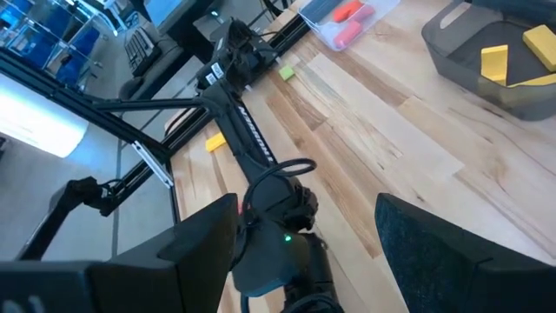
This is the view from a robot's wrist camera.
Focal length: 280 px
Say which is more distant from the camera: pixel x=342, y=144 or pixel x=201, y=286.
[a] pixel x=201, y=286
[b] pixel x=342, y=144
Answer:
[b] pixel x=342, y=144
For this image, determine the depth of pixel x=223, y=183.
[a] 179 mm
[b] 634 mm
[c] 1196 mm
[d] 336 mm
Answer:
[b] 634 mm
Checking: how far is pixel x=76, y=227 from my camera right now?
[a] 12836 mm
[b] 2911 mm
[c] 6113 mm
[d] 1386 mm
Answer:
[b] 2911 mm
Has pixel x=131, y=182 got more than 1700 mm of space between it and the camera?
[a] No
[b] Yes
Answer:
[a] No
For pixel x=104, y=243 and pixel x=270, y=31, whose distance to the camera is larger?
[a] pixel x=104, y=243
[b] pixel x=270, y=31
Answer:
[a] pixel x=104, y=243
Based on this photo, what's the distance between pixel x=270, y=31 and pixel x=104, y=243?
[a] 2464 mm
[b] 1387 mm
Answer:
[a] 2464 mm
